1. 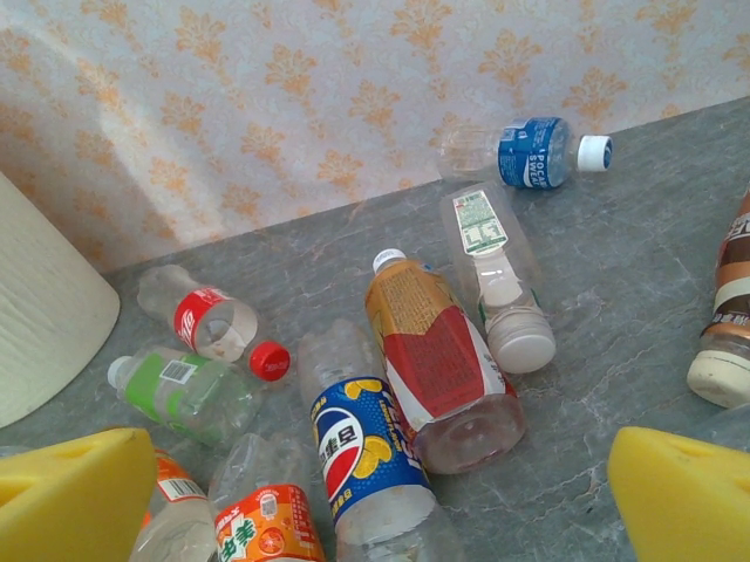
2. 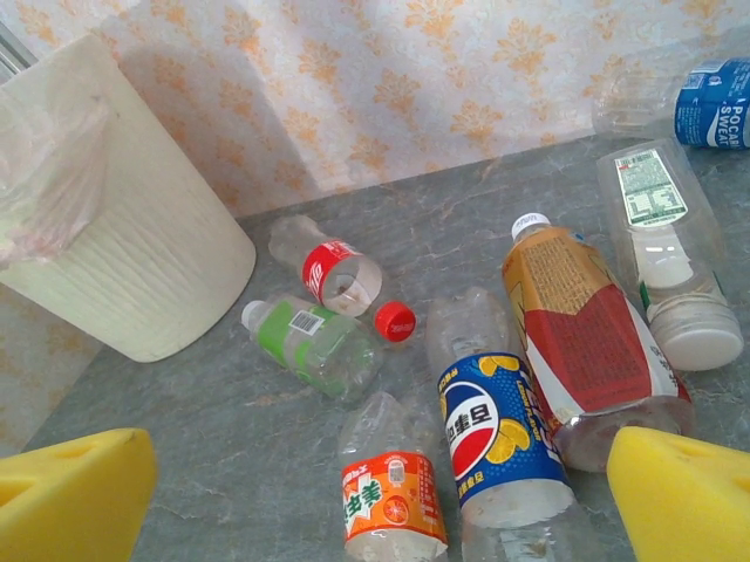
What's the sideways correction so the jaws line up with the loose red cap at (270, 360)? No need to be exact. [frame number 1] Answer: Left 3 inches.
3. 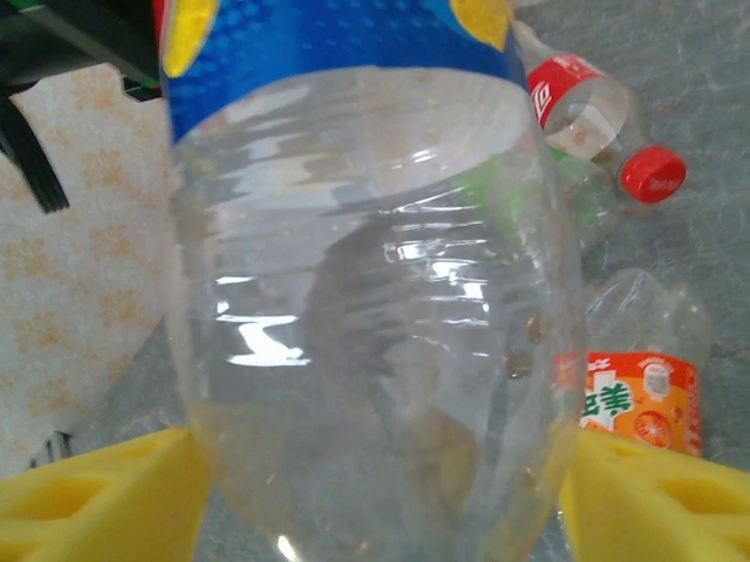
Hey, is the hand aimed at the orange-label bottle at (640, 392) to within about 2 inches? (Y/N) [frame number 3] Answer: N.
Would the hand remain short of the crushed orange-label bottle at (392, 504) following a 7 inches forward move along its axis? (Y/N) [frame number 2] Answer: N.
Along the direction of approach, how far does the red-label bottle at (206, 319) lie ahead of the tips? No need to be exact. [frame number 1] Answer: 11 inches.
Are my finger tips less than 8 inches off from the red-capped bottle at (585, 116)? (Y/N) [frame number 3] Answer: N.
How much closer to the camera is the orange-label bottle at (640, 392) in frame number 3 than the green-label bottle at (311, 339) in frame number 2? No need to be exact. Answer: 7 inches.
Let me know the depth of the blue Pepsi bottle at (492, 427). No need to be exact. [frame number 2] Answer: 9 inches.
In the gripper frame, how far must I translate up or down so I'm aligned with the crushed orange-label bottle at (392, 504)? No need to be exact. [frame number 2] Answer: Down 5 inches.
